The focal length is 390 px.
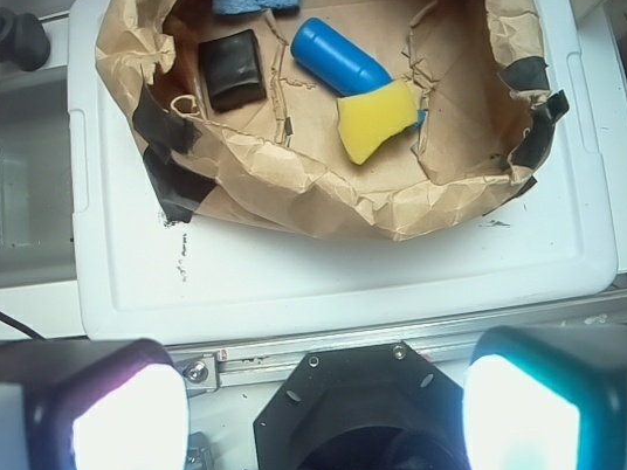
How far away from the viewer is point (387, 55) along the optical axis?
0.857 feet

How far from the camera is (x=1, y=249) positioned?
0.284 m

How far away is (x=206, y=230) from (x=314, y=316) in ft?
0.313

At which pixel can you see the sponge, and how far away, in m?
[374, 119], 0.236 m

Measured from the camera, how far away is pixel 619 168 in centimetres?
27.3

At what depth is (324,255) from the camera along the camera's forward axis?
26.8 centimetres

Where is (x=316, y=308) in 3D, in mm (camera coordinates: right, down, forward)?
(2, 50, 267)

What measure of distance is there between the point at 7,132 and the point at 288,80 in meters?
0.230

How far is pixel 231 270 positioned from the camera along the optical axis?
0.268m

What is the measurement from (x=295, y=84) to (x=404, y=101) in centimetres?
7.6

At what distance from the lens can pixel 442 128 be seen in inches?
10.15

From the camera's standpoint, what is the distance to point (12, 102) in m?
0.288

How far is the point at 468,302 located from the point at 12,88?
387 mm

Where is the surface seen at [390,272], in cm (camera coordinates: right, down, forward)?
(5.3, 2.6, 26.7)

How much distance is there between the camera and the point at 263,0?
255 mm
